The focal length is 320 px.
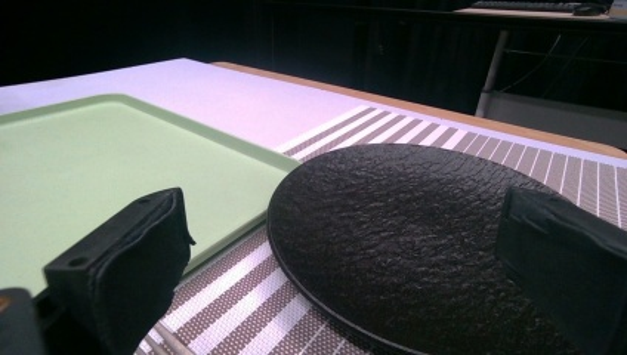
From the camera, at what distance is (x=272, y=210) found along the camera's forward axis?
20.9 cm

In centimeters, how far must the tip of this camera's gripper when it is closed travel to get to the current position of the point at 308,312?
8.8

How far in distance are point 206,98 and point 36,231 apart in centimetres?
31.2

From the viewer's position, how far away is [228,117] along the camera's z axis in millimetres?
421

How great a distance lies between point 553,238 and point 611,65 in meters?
1.785

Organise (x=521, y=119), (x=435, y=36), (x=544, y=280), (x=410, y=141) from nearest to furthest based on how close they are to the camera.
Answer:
1. (x=544, y=280)
2. (x=410, y=141)
3. (x=521, y=119)
4. (x=435, y=36)

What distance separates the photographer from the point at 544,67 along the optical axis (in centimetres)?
149.6

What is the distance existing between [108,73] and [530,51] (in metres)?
1.702

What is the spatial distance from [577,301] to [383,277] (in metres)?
0.117

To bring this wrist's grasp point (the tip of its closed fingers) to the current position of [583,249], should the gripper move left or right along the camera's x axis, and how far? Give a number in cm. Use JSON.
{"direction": "right", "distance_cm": 4.5}

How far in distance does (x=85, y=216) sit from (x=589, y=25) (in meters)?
1.273

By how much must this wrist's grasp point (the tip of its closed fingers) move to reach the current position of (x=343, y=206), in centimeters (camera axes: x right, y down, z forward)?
(1.4, 1.5, 12.3)

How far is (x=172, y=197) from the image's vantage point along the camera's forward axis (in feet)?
0.270

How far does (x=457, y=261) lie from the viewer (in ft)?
0.627

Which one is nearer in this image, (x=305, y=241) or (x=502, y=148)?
(x=305, y=241)

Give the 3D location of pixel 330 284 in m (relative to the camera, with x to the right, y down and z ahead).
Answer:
(0.009, 0.055, 0.164)

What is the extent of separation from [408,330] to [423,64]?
178.3cm

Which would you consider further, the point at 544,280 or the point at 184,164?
the point at 184,164

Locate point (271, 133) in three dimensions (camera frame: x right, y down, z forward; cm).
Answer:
(-4.8, -5.1, 37.5)

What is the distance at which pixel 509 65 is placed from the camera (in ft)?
5.070

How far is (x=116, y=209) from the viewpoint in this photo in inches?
9.56

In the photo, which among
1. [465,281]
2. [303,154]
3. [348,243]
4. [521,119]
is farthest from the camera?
[521,119]

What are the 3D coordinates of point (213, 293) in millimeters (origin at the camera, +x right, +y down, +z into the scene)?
(-56, 66, 181)

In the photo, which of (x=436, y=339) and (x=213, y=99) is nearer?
(x=436, y=339)

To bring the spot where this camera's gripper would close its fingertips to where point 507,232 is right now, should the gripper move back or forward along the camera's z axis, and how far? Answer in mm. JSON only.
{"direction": "back", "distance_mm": 28}

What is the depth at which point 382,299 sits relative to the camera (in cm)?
16.1

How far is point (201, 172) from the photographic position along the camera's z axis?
0.955 ft
